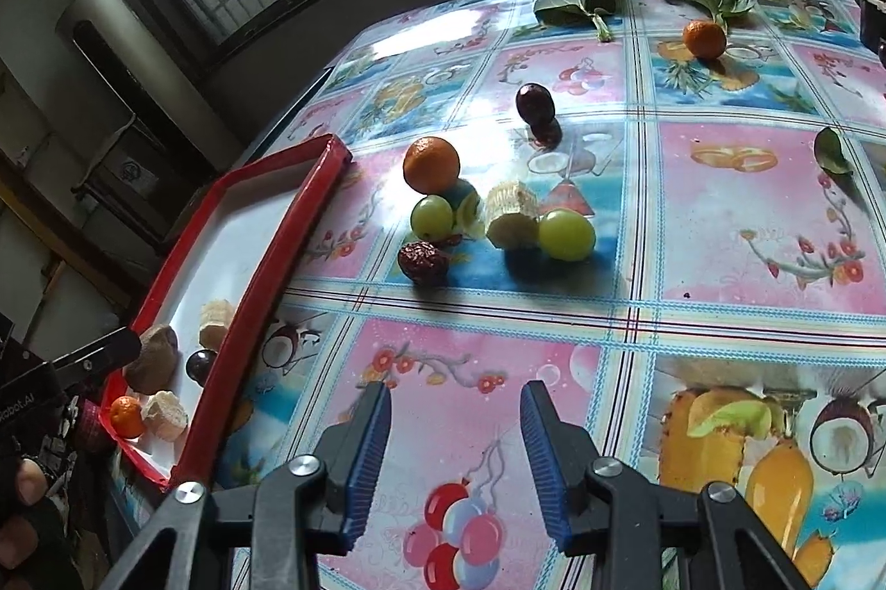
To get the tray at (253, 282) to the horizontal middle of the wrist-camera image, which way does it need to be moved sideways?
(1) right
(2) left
(1)
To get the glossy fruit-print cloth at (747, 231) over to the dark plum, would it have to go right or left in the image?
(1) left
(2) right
(1)
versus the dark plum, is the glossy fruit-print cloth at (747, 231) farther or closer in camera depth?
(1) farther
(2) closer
(2)
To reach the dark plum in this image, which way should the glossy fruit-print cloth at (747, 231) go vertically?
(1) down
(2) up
(2)
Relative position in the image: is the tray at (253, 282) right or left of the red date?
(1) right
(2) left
(2)
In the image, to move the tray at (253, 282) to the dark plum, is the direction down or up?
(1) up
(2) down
(1)
